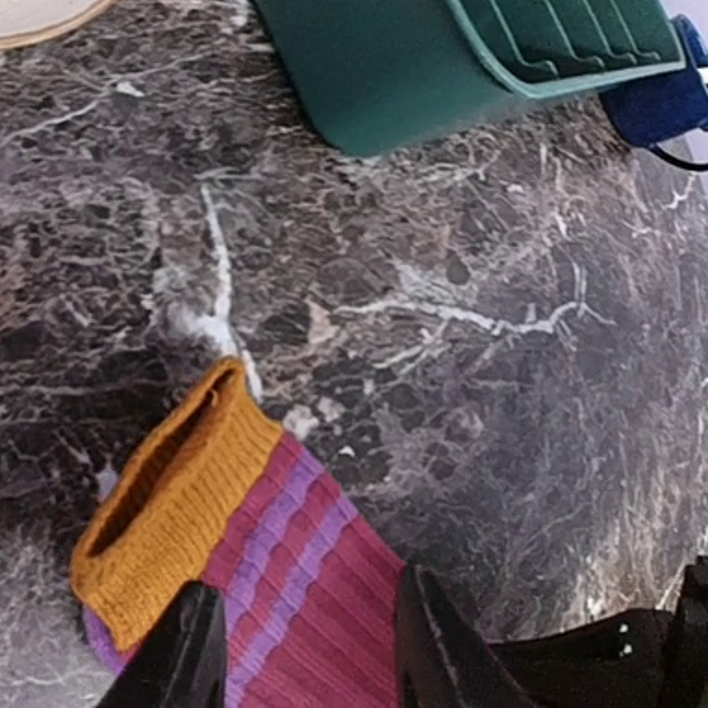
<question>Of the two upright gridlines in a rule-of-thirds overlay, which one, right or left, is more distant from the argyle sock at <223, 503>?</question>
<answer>Right</answer>
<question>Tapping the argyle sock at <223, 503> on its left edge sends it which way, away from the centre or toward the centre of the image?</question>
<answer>Toward the centre</answer>
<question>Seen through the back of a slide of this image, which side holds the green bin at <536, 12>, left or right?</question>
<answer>Left</answer>
